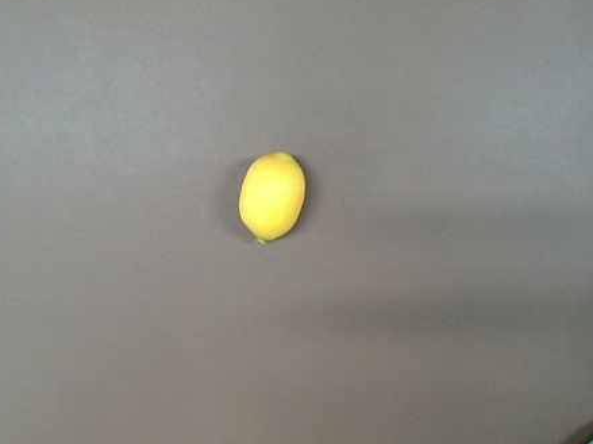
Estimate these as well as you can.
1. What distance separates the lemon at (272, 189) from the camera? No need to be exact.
Close to 50 cm.
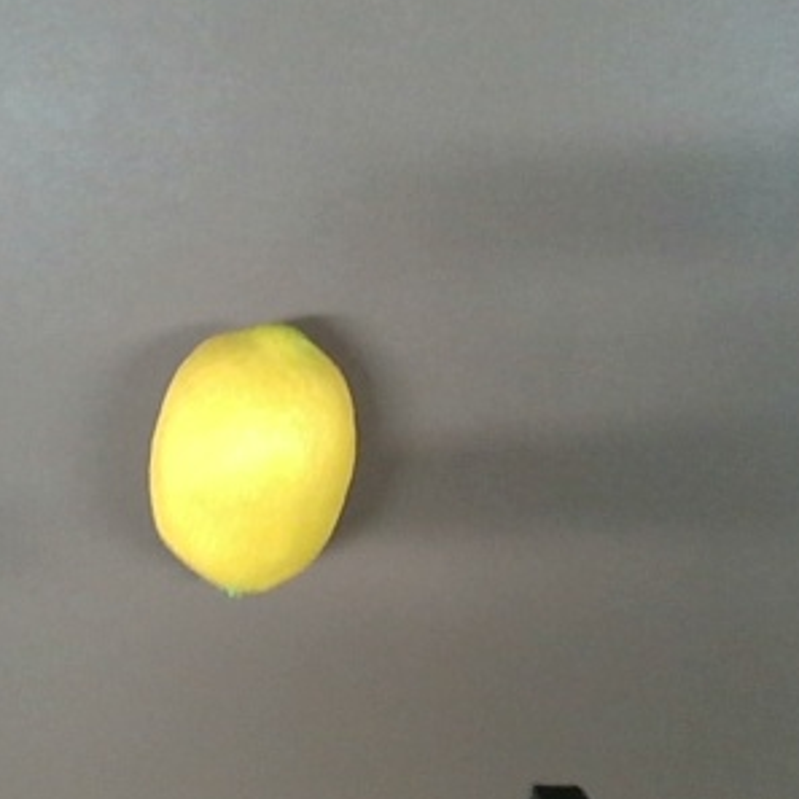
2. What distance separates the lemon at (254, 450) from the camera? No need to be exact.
Close to 30 cm.
